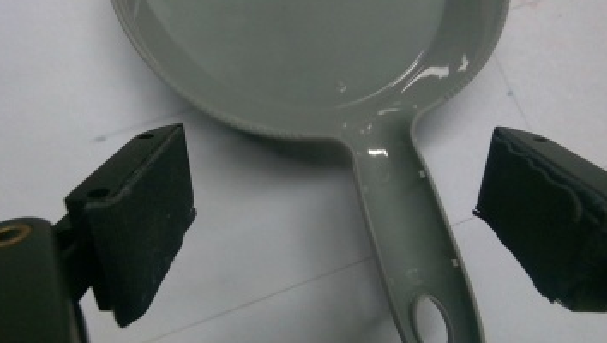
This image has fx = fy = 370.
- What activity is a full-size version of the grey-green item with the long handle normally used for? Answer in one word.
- Cooking
- is the spot at 438,26 further away than 10 centimetres from cam
(Y/N)
- Y
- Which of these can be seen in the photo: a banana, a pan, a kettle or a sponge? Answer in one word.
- Pan
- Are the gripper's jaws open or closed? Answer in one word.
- Open
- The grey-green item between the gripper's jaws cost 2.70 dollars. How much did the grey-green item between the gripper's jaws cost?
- 2.70 dollars
- Which sits further from the lens, the spot seen at 311,54 or the spot at 371,300?
- The spot seen at 311,54
- The spot at 568,2 is how far from the camera in cm?
- 18.7 centimetres
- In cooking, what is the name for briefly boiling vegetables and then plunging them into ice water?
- Blanching
